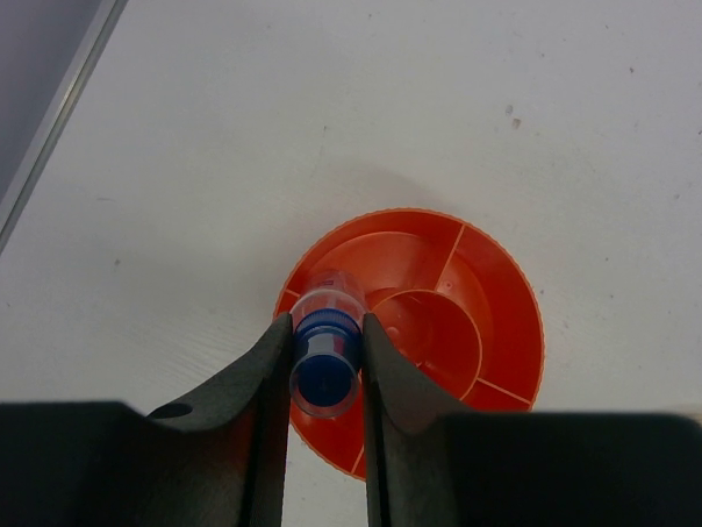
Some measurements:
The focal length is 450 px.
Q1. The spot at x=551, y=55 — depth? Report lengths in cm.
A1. 34.8 centimetres, roughly.

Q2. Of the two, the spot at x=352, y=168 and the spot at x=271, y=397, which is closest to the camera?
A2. It's the spot at x=271, y=397.

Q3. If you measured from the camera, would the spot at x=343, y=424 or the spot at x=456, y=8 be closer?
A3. That would be the spot at x=343, y=424.

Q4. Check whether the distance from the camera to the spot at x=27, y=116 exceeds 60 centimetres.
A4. No

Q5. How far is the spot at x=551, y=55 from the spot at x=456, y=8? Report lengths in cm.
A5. Roughly 8.2 centimetres in a straight line.

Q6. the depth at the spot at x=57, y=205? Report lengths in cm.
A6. About 34.0 centimetres from the camera.

